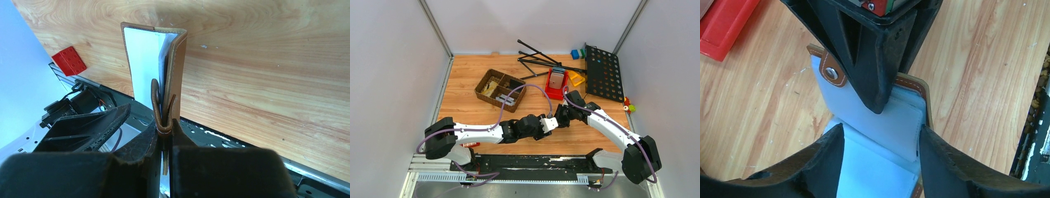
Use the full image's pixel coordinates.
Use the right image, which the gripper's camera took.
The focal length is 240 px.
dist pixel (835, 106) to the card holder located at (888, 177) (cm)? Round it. 7 cm or so.
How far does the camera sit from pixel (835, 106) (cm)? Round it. 19 cm, roughly.
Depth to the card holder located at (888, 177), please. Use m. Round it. 0.18 m.
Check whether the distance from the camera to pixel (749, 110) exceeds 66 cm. No
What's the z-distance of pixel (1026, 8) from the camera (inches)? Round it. Approximately 9 in.
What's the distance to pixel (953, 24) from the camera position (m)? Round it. Depth: 0.25 m.
